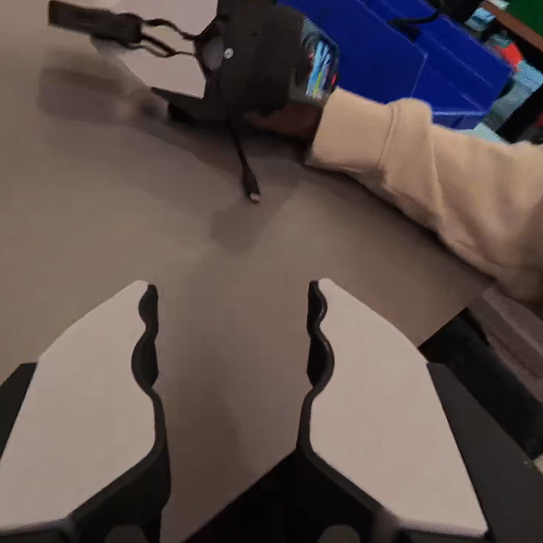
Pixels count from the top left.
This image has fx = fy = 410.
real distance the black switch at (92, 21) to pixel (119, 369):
11.6 inches.
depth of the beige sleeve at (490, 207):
14.9 inches.
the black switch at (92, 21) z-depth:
11.4 inches.
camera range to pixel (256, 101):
12.9 inches.
